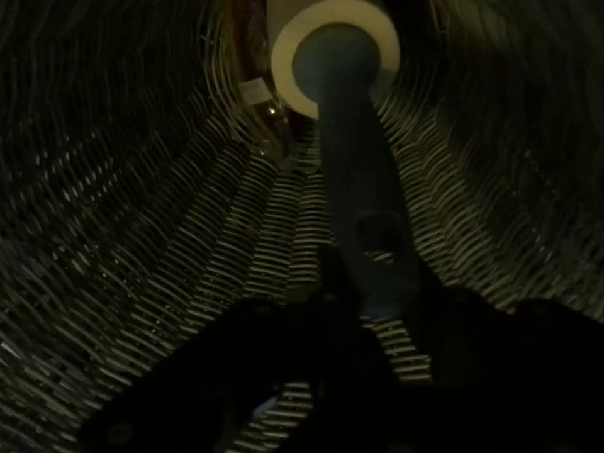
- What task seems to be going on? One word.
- Grasping
- Estimate the distance from the camera to the spot at pixel x=367, y=176.
- Close to 16.7 cm.
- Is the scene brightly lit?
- No, it's quite dark.
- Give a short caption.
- Gripper reaching inside a dim woven basket
- Camera-to-labelled packet at pixel x=254, y=91 range?
- 32.6 cm, roughly.
